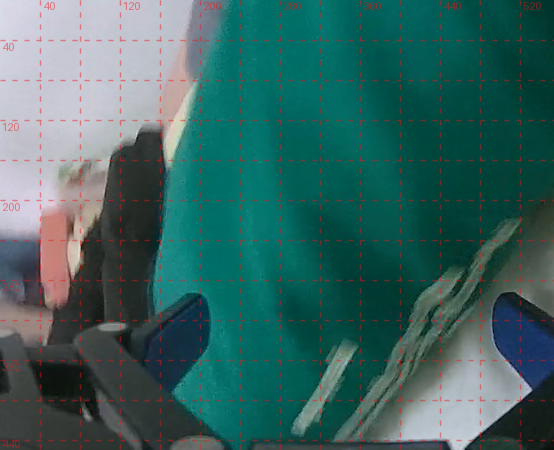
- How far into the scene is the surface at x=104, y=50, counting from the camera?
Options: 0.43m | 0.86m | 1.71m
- 1.71m
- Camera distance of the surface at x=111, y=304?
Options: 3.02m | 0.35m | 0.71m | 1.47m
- 0.71m
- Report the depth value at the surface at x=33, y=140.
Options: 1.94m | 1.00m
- 1.94m
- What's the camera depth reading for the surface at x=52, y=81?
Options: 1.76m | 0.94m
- 1.76m
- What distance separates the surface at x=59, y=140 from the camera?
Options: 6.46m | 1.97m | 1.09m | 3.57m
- 1.97m
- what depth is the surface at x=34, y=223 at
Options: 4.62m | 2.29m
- 2.29m
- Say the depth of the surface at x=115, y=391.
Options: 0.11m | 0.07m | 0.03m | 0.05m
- 0.07m
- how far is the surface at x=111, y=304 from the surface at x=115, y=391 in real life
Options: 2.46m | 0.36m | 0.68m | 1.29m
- 0.68m
